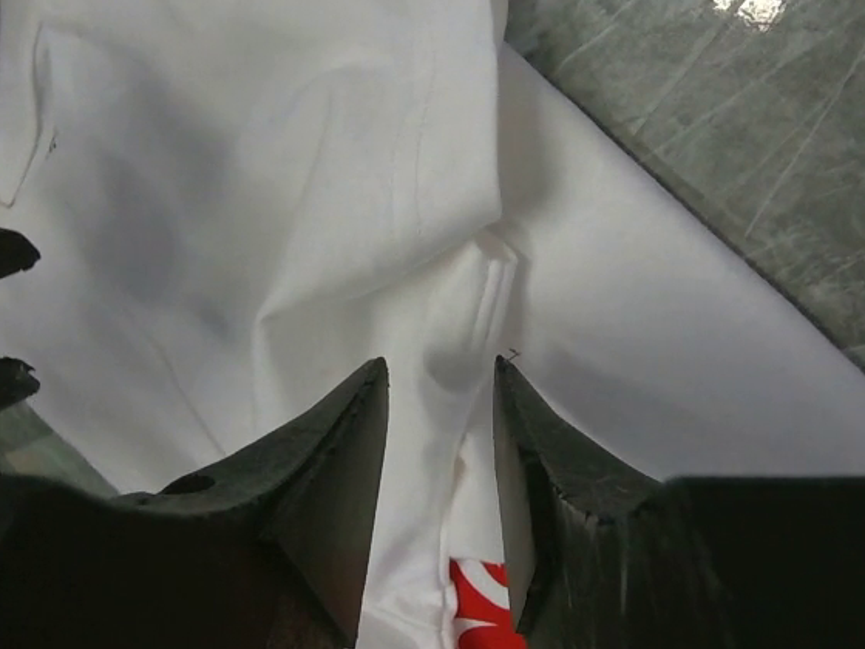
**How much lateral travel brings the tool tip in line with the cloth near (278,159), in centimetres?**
5 cm to the left

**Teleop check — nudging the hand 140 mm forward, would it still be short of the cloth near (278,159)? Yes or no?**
no

